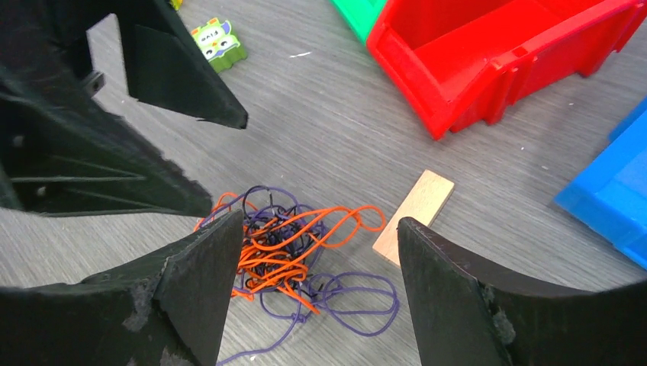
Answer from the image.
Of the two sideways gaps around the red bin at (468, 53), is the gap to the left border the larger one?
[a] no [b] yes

[b]

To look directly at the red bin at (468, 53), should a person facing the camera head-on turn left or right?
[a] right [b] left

[b]

